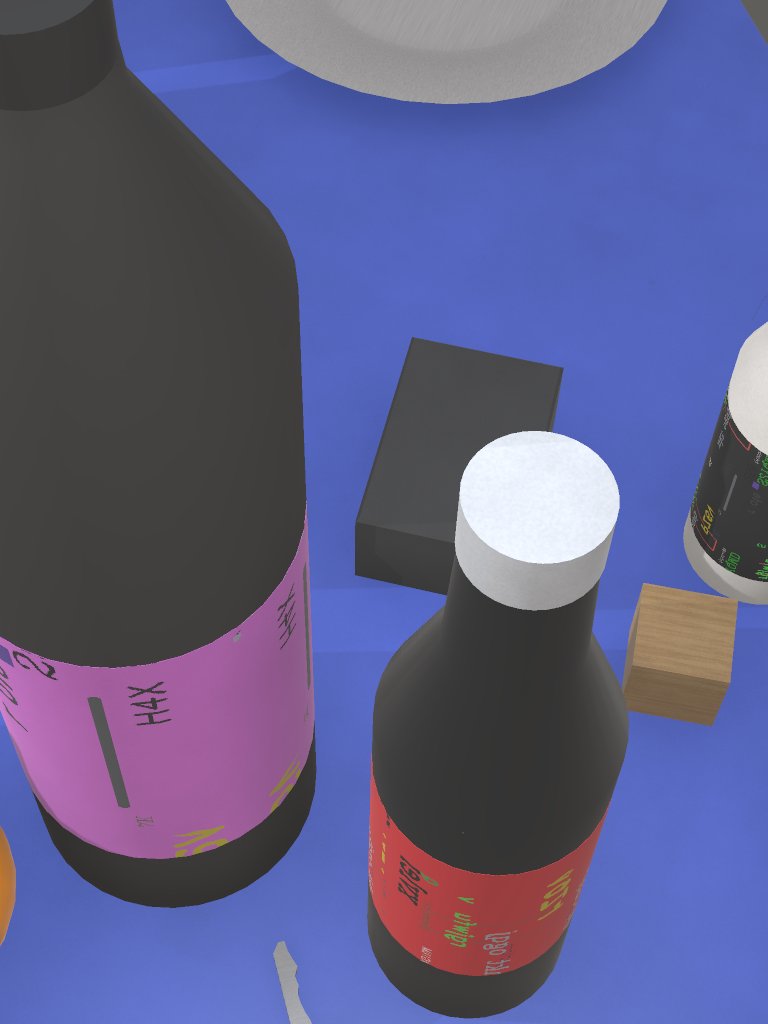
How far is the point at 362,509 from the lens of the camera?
0.541 meters

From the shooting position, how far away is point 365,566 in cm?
56.1

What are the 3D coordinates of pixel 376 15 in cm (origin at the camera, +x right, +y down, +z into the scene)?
(-0.3, -21.7, 72.1)

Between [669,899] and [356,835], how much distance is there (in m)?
0.098

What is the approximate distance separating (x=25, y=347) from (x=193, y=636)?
96 mm

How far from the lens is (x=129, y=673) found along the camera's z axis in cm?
37.6

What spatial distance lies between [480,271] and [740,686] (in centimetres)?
19.8

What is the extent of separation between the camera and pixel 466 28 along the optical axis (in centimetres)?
71.8

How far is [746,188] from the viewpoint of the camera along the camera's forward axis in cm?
67.4

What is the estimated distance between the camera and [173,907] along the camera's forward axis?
50.2 cm

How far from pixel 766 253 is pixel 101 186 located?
422 millimetres

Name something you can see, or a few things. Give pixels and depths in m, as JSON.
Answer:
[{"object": "block", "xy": [679, 654], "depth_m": 0.519}]

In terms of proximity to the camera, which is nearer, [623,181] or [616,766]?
[616,766]

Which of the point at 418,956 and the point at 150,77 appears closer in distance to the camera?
the point at 418,956

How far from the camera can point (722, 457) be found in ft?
1.715

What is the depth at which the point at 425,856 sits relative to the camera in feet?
1.293

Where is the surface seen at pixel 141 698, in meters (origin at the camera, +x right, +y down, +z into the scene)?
(-0.057, 0.044, 0.387)
